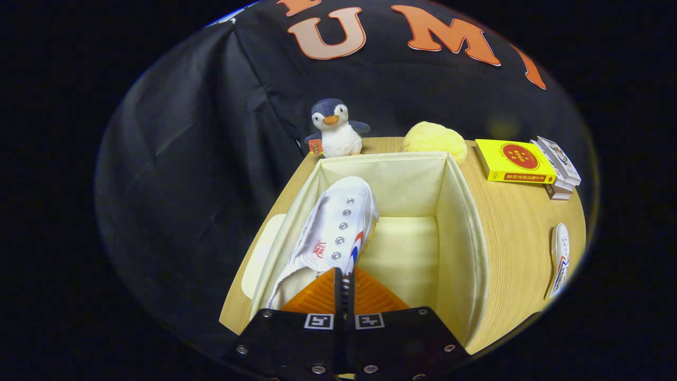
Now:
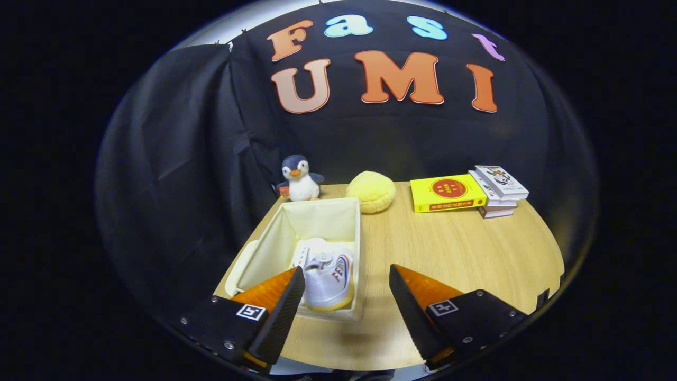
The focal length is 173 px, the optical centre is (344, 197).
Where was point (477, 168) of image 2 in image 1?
[539, 139]
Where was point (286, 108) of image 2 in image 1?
[310, 55]
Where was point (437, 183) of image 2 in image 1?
[507, 148]
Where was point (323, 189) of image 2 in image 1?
[366, 142]
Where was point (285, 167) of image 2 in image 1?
[317, 113]
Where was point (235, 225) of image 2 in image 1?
[255, 192]
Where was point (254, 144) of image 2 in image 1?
[273, 97]
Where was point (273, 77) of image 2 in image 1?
[290, 29]
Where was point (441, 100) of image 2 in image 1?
[498, 63]
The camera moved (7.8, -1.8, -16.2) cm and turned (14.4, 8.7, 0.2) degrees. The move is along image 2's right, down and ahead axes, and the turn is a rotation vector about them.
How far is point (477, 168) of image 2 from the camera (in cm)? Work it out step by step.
In image 1: (539, 139)
Lens distortion: too large to triangulate
Depth by eye ≈ 60.5 cm
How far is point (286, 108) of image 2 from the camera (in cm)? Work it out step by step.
In image 1: (310, 55)
Lens distortion: too large to triangulate
Depth by eye ≈ 74.0 cm
